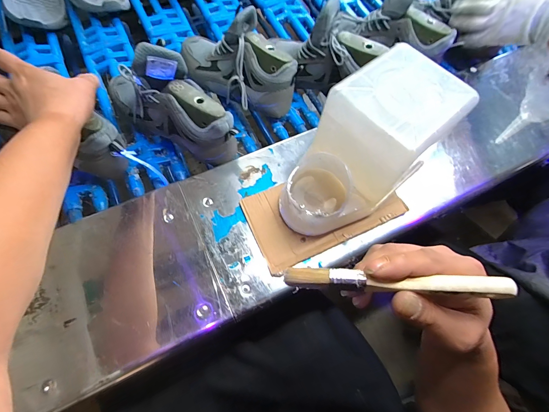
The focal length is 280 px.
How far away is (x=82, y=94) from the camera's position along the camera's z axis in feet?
1.158

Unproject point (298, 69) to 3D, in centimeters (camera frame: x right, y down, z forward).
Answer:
(4.1, -23.3, 47.5)

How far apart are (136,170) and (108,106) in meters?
0.166

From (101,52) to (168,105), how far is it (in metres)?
0.312

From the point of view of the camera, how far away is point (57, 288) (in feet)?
1.244

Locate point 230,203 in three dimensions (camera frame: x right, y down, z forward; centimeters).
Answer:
(-6.9, -0.4, 43.9)

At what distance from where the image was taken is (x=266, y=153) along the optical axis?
0.481 m

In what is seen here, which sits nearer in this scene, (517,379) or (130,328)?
(130,328)

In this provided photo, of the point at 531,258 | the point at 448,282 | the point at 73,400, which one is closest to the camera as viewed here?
the point at 448,282

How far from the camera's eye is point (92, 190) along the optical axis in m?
0.478

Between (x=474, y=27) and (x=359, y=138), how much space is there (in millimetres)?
420

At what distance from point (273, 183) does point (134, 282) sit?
0.316 metres

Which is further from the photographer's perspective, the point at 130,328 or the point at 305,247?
the point at 130,328

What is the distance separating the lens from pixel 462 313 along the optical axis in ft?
0.731

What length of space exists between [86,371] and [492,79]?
2.951 feet

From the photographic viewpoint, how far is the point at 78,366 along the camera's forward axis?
0.347 meters

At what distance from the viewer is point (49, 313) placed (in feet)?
1.197

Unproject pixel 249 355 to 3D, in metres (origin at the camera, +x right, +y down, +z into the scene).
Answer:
(-0.045, 0.266, 0.493)

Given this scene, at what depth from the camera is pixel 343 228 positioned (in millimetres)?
427

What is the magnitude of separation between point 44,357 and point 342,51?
62.4cm

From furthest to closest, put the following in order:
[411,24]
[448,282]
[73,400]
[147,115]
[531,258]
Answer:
1. [531,258]
2. [411,24]
3. [147,115]
4. [73,400]
5. [448,282]

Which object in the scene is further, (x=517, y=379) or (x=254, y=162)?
(x=517, y=379)

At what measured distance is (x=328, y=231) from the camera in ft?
1.381
